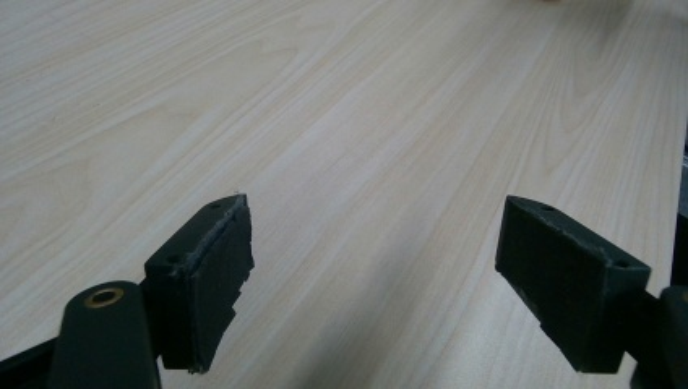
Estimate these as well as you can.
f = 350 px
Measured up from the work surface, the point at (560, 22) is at 0.0 inches.
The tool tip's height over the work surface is 1.8 inches.
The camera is 5.6 inches above the work surface.
